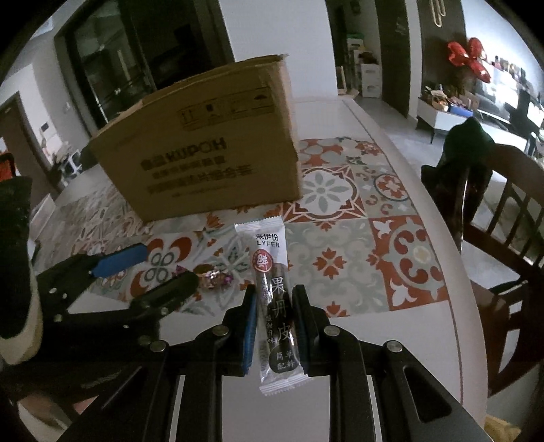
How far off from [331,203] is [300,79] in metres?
1.217

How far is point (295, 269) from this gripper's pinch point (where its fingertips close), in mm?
52

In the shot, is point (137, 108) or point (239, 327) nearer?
point (239, 327)

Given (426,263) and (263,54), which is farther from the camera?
(263,54)

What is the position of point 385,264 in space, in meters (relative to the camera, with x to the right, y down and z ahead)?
(0.096, 0.026, 0.163)

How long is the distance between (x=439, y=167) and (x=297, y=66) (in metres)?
1.113

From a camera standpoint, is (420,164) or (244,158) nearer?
(244,158)

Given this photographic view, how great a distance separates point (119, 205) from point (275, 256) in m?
0.377

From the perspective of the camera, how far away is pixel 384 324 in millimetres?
132

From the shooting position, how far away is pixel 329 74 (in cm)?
97.5

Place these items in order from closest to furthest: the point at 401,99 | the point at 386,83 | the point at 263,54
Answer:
the point at 263,54, the point at 401,99, the point at 386,83

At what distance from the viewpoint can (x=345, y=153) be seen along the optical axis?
10.97 inches

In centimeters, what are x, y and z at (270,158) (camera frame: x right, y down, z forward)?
(-0.5, -6.9, 18.3)

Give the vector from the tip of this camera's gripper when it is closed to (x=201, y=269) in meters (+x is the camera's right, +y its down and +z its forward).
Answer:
(-0.067, -0.005, 0.047)

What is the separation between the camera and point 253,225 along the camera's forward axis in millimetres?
126

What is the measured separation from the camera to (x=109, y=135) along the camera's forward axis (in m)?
0.147

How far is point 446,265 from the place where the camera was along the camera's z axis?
14.4 cm

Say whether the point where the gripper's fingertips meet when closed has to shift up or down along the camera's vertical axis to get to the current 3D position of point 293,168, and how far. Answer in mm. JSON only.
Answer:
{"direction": "up", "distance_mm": 99}

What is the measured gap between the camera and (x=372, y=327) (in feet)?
0.438

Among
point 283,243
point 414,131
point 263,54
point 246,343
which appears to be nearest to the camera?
point 246,343

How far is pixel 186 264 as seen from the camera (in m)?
0.203

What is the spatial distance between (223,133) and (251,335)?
156 mm

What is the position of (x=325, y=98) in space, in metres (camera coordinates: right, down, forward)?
(0.142, -0.382, 0.487)

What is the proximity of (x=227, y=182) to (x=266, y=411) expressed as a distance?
208 mm

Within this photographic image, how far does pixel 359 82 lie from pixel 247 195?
3544 millimetres

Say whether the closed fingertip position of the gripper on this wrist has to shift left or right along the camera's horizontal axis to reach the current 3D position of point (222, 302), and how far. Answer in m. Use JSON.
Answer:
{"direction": "left", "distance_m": 0.047}

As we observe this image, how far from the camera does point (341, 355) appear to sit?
0.060m
